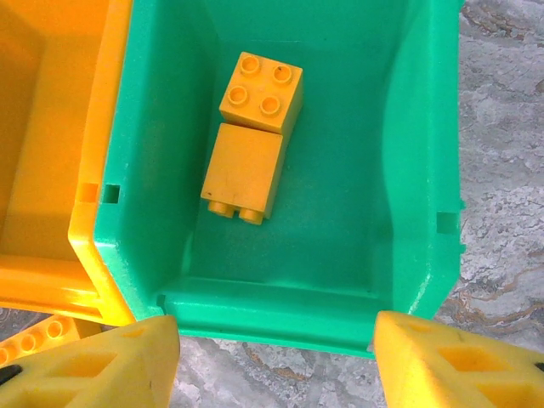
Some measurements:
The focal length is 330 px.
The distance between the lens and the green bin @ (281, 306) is 13.8cm.
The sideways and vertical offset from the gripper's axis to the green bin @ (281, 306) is 0.3cm to the right and 2.6cm down.
